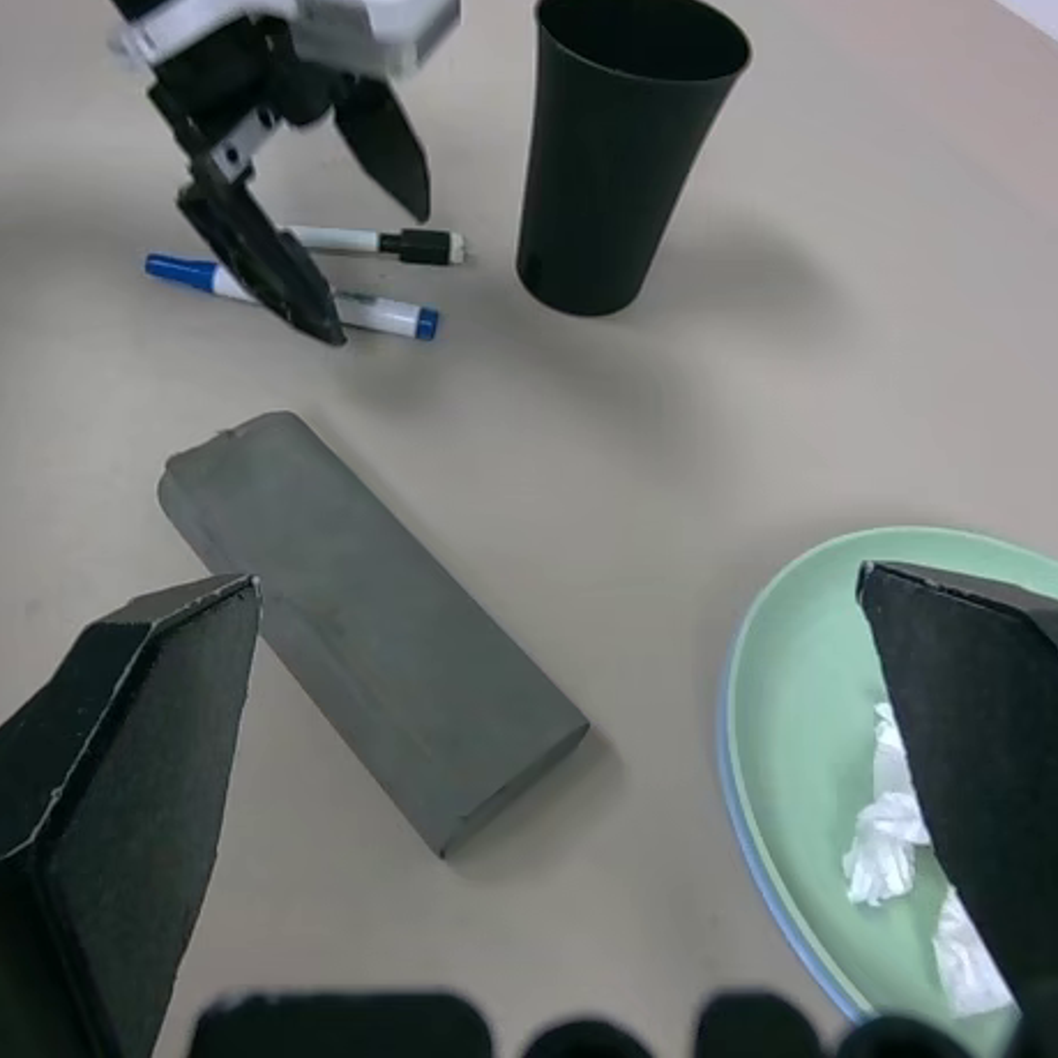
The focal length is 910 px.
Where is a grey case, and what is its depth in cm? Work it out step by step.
Location: (439, 701)
Edge pixels: (290, 672), (430, 555)
Span in pixels = √((430 - 290)² + (672 - 555)²) = 182 px
Physical span ≈ 5.6 cm
Depth = focal length × physical span / span in pixels = 910 × 5.6 / 182 = 28.0 cm
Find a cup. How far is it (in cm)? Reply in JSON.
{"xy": [635, 42], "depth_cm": 37.2}
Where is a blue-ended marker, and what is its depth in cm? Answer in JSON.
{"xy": [379, 314], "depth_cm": 38.0}
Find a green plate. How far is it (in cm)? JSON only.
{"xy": [803, 678], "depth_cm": 28.8}
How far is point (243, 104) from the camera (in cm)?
30.7
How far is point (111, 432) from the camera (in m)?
0.337
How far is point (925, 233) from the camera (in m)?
0.479
